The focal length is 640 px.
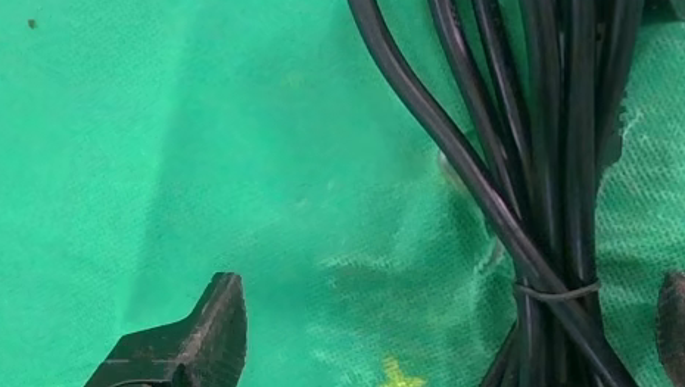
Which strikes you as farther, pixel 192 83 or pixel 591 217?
pixel 192 83

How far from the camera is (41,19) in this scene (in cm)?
21.1

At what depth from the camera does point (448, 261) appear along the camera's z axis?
171mm

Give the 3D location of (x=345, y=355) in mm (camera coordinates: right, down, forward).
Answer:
(1, 47, 183)

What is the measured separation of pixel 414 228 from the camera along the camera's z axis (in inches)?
6.84

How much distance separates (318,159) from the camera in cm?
18.2

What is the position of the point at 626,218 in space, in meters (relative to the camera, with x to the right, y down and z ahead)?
(0.071, 0.006, 0.154)

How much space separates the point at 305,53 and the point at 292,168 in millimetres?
32

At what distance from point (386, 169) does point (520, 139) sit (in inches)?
1.70

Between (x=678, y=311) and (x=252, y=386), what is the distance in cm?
12.3

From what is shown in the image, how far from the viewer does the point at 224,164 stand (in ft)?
0.632

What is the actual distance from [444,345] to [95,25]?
0.457 feet

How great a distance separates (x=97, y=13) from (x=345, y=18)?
0.254 ft

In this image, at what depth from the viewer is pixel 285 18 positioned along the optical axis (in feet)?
0.600

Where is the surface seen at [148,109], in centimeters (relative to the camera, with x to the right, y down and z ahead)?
(-5.7, -2.4, 20.0)

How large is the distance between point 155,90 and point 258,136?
3.5 centimetres

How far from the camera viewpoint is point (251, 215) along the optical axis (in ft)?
0.626

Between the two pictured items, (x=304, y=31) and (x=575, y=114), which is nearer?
(x=575, y=114)

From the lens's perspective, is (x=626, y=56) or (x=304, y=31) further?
(x=304, y=31)

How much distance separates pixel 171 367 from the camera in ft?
0.392

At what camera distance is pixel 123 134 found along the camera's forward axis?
8.03 inches
